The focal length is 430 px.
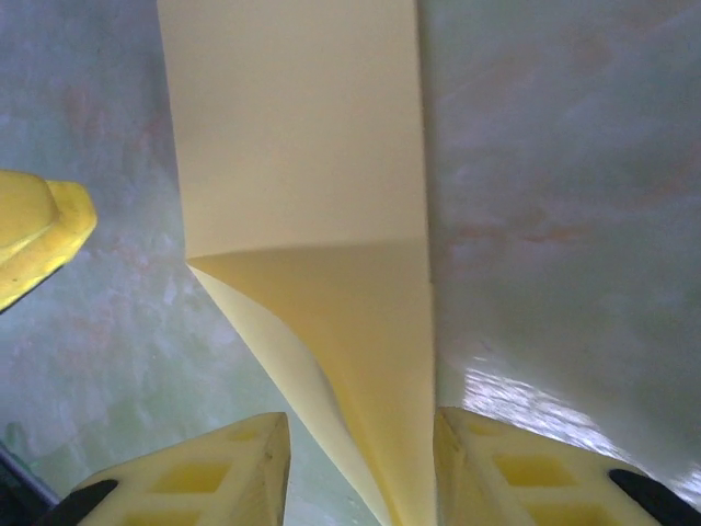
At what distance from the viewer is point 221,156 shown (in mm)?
165

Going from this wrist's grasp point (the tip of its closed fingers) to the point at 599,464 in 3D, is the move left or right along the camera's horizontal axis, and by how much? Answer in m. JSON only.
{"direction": "right", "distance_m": 0.037}

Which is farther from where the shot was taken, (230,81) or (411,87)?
(230,81)

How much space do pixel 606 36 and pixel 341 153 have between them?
0.243ft

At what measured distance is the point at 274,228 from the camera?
15.4cm

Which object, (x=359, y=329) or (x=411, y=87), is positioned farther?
(x=359, y=329)

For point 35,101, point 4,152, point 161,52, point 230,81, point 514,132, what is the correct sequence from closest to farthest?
point 514,132, point 230,81, point 161,52, point 35,101, point 4,152

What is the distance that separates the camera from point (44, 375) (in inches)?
11.86

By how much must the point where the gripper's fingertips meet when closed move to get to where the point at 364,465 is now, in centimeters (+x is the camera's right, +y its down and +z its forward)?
(0.2, 3.2, 5.2)

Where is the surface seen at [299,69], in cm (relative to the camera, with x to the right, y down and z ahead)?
(-1.8, -6.3, 13.9)

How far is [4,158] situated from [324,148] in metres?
0.274

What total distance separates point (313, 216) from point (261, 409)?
8.4cm

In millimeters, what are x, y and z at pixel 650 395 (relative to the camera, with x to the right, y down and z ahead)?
(68, 30, 96)

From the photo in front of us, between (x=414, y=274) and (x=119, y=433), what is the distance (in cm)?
21.9

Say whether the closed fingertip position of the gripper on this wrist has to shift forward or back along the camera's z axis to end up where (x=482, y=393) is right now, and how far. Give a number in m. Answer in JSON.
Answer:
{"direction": "forward", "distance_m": 0.026}

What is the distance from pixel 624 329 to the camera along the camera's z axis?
0.319 feet

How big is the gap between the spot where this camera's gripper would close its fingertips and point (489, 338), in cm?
4.5

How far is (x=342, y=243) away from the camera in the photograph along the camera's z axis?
0.453 feet

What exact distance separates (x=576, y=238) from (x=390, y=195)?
0.169 feet

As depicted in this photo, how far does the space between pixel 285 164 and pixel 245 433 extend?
9.4cm

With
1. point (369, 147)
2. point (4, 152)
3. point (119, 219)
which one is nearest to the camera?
point (369, 147)

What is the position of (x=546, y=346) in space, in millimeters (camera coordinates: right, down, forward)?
(49, 21, 108)

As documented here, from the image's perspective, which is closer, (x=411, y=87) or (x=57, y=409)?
(x=411, y=87)

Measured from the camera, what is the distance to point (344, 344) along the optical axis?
143 mm

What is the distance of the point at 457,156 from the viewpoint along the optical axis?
11.4 centimetres

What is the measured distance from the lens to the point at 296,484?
16.8cm

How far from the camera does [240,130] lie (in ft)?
0.517
